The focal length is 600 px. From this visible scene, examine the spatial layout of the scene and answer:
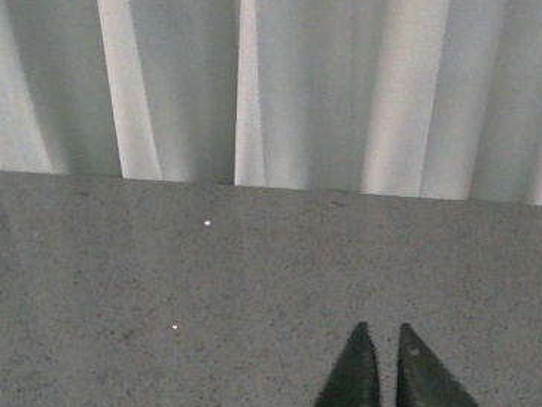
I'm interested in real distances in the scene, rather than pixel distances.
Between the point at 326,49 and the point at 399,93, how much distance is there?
0.088 m

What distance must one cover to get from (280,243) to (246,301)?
0.096 meters

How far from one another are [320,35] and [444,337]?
32.3 cm

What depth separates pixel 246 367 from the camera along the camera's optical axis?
1.469 ft

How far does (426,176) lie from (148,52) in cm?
32.5

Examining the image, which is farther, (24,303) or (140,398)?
(24,303)

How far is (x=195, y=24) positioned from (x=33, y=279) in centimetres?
30.0

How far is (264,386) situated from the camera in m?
0.431

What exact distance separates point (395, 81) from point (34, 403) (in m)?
0.432

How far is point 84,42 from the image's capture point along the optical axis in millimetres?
658

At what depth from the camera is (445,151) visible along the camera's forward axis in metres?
0.637

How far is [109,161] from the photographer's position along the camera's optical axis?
2.449ft

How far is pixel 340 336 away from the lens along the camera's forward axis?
47.4 cm

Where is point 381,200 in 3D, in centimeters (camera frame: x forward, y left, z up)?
(66.5, -12.6, 0.3)

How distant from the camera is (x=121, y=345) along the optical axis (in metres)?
0.473

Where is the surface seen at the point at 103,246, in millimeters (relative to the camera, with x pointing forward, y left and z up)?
(596, 163, -43)

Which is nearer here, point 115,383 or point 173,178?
point 115,383

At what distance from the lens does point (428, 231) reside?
1.993 ft

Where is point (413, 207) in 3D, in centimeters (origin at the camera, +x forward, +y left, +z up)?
(65.1, -15.8, -0.5)

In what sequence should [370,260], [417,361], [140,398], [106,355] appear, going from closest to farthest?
[417,361] < [140,398] < [106,355] < [370,260]

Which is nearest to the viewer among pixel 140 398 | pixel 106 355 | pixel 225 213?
pixel 140 398

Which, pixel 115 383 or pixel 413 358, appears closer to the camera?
pixel 413 358

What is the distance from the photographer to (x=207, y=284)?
54.1 cm
